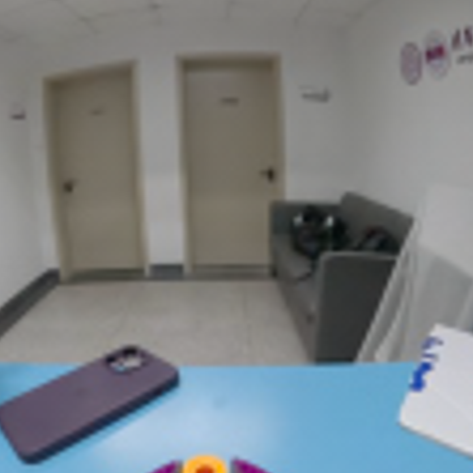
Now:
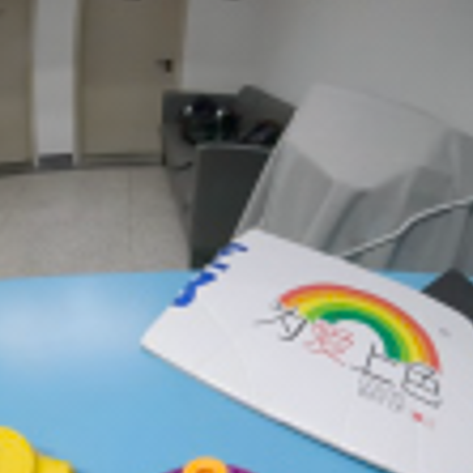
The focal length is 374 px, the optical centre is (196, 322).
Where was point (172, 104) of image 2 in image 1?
[281, 214]
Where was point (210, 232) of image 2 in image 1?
[336, 341]
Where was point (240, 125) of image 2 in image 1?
[349, 233]
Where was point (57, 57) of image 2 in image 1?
[164, 164]
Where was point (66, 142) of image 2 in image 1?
[177, 252]
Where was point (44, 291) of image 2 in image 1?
[282, 380]
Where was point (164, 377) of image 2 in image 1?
[425, 451]
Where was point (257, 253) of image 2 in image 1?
[453, 345]
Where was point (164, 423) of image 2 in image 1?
out of view
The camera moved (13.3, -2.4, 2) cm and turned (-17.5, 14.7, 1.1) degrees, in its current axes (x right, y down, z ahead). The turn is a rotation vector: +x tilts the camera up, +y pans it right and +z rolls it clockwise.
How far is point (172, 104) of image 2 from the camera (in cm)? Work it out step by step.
Match in image 1: (281, 214)
Lens distortion: too large to triangulate
Depth ≈ 268.5 cm
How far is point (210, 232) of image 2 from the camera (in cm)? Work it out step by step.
Match in image 1: (336, 341)
Lens distortion: too large to triangulate
Depth ≈ 164.2 cm
